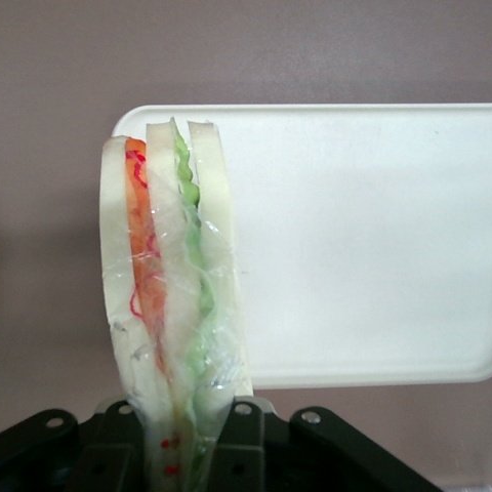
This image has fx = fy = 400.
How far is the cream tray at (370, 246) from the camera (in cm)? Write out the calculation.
True span: about 27.2 cm
Opposite edges: (328, 105), (330, 386)
Apparent span = sqrt((330 - 328)^2 + (386 - 105)^2) = 281 px
Depth = focal length * true span / apparent span = 400 * 27.2 / 281 = 38.7 cm
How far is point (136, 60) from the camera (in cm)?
32.8
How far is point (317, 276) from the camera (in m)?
0.38
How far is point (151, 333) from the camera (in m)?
0.12
